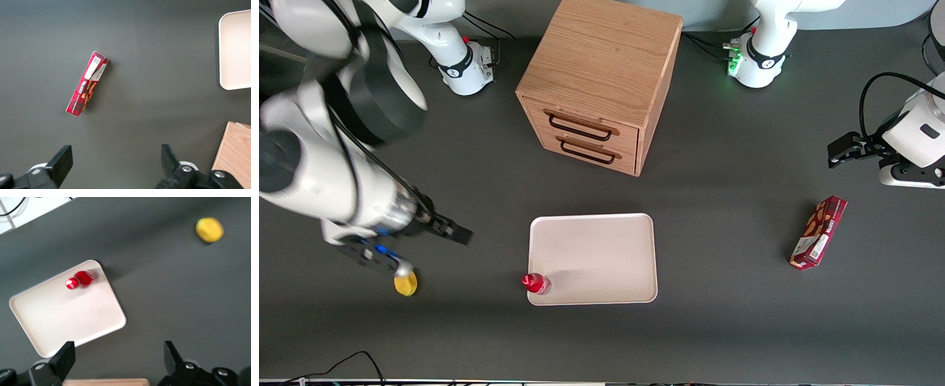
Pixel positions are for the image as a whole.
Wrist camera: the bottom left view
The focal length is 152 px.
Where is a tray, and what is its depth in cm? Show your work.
Pixel: (67, 315)
Edges: (25, 332), (112, 290)
Size in the image = √((112 - 25)² + (332 - 290)²) = 97 px
Actual size ≈ 37.5 cm
Distance = focal length × actual size / size in the image = 152 × 37.5 / 97 = 58.8 cm
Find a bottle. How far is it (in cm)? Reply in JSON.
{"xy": [80, 279], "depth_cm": 46.3}
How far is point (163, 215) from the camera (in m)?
0.497
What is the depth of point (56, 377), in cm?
10.4
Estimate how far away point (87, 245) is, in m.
0.531
